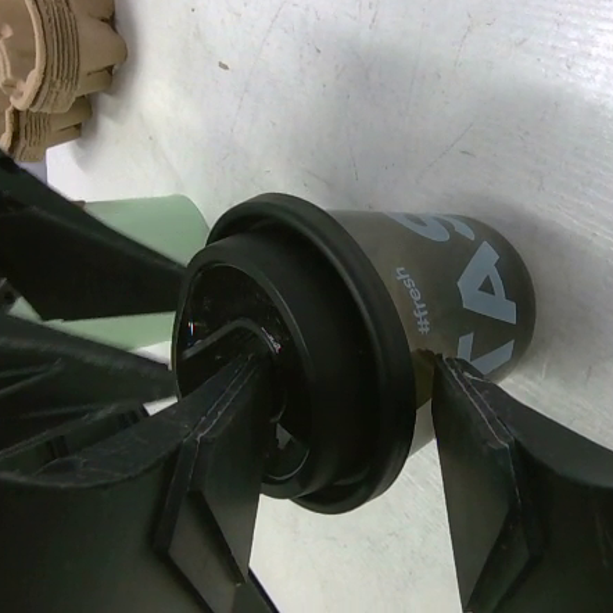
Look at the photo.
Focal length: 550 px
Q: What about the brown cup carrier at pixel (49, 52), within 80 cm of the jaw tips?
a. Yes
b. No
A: a. Yes
